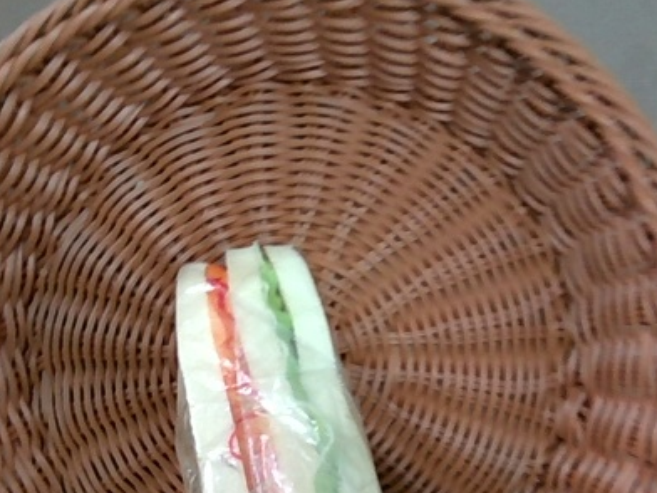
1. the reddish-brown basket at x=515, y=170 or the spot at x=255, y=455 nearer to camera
the spot at x=255, y=455
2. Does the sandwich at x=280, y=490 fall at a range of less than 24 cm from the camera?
yes
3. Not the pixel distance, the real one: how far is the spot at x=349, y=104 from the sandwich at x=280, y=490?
15.2 cm
